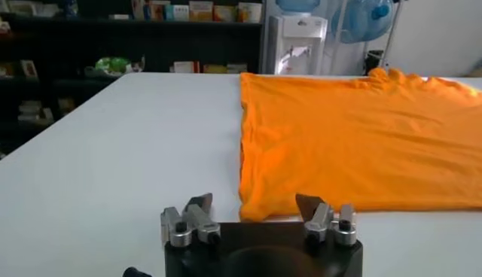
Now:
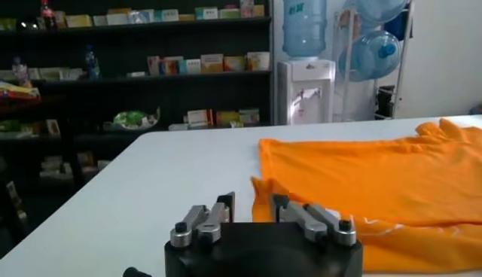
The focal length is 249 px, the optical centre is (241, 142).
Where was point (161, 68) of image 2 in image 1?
[146, 12]
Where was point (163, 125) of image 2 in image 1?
hidden
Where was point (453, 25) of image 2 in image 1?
out of view
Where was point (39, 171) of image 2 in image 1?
[17, 115]
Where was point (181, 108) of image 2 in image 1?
[167, 57]
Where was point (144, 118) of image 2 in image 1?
[128, 65]
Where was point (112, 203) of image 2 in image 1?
[97, 129]
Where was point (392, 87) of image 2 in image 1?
[381, 52]
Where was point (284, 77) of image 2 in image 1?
[274, 32]
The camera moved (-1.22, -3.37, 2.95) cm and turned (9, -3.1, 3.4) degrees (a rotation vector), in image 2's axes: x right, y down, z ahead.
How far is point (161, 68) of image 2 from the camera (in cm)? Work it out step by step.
In image 1: (146, 12)
Lens distortion: small
Corrected for the turn = (146, 12) rotated by (-9, 3.1, -3.4) degrees = (161, 65)
Disparity in y = 65 - 68 = -3 px, too small to triangulate
Depth by eye: about 172.4 cm
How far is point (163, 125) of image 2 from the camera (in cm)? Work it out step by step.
In image 1: hidden, so can't triangulate
Depth by eye: about 181.6 cm
